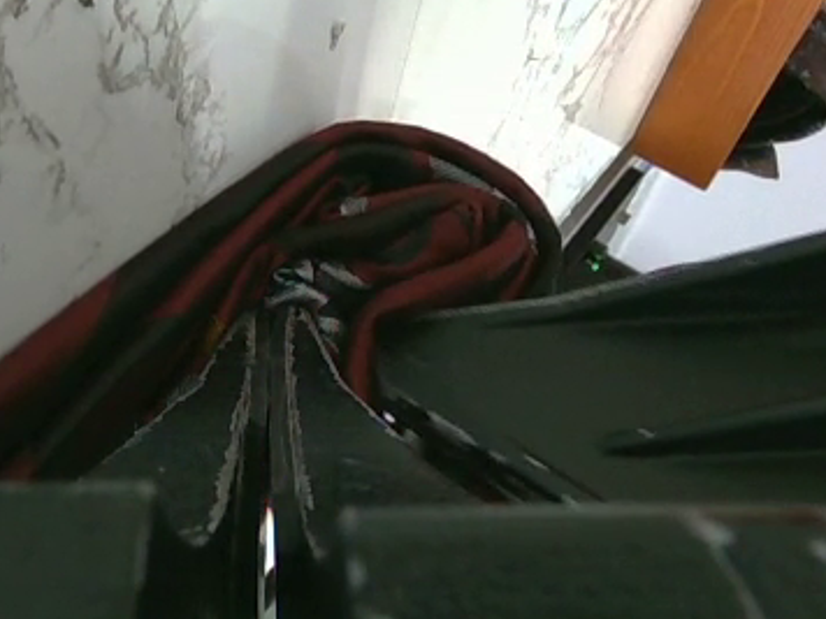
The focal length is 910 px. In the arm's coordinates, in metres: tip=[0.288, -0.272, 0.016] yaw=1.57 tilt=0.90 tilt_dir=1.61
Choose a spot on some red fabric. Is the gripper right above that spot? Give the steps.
Red fabric: pixel (432, 239)
Where the gripper would land: (216, 288)
Offset right in the picture ≈ 0.025 m
Offset up in the picture ≈ 0.008 m
Picture right, in the arm's axes = (cos(yaw), sin(yaw)) = (cos(1.57), sin(1.57)) = (0.001, 1.000)
Picture up, in the arm's axes = (-sin(yaw), cos(yaw)) = (-1.000, 0.001)
Move = offset right × picture right + offset up × picture up = 0.025 × (0.001, 1.000) + 0.008 × (-1.000, 0.001) = (-0.008, 0.025) m
New position = tip + move = (0.288, -0.272) + (-0.008, 0.025) = (0.280, -0.247) m
Distance to move = √((-0.008)² + 0.025²) = 0.026 m
Lined up (within 0.02 m)? 0.026 ≥ 0.02, so no
